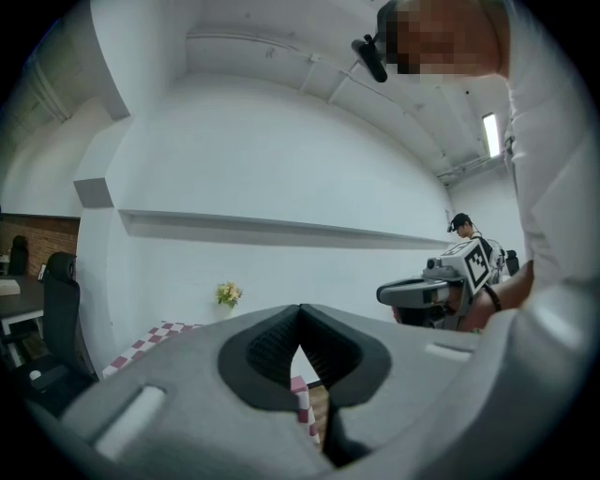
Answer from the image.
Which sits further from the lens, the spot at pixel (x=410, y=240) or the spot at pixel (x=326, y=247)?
the spot at pixel (x=410, y=240)
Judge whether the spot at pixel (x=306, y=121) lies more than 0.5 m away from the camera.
yep
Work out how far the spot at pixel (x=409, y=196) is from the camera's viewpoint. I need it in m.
around 1.634 m
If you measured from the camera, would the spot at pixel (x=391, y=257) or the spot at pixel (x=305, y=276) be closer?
the spot at pixel (x=305, y=276)
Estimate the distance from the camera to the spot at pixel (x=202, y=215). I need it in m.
around 0.760 m
